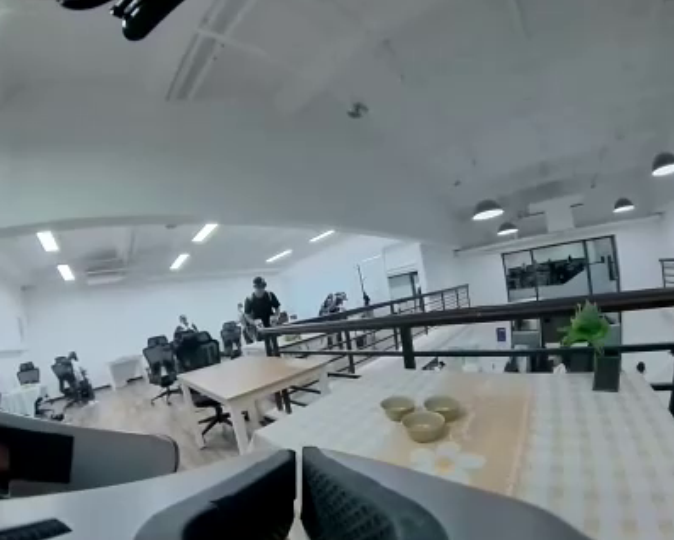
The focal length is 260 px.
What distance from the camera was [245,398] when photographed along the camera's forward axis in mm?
1248

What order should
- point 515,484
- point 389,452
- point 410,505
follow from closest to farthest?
point 410,505 → point 515,484 → point 389,452

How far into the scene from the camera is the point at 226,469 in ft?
0.221

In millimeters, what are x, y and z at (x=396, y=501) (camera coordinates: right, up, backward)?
(19, -64, -54)

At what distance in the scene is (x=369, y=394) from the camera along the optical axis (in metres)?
1.023

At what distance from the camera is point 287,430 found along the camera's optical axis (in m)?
0.795

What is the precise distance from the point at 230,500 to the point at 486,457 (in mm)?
707

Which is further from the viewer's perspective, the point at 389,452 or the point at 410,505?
the point at 389,452

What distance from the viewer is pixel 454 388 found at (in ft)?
3.068

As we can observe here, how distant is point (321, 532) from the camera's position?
67 mm

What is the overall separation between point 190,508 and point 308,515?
0.190ft

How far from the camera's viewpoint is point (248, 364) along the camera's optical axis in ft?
6.539

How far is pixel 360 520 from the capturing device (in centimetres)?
5.6

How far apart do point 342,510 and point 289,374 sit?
63.93 inches

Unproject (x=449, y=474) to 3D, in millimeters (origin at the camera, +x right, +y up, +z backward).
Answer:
(278, -452, -459)

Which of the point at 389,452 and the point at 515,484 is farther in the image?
the point at 389,452

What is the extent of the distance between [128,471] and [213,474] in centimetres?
7.6

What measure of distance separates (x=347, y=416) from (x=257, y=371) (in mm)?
1089

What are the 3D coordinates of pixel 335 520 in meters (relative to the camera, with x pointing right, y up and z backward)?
(0.003, -0.086, -0.064)

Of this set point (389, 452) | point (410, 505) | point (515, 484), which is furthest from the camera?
point (389, 452)

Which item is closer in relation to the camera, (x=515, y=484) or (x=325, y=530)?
(x=325, y=530)

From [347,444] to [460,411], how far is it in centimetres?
39.5

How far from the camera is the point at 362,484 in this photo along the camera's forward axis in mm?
64
